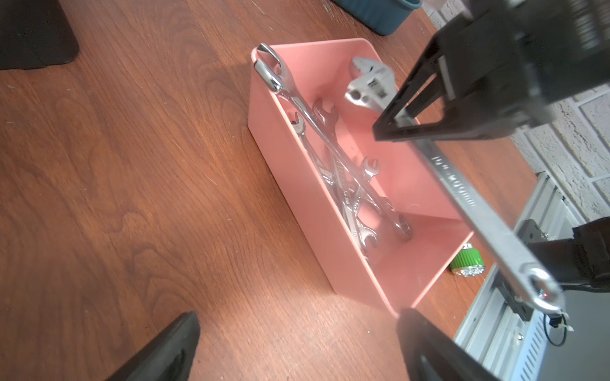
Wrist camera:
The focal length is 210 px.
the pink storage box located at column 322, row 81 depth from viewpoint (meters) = 0.27
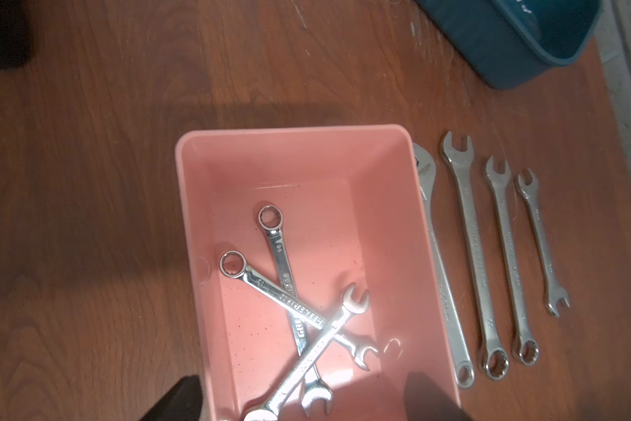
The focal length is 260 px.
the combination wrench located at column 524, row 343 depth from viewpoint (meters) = 0.30
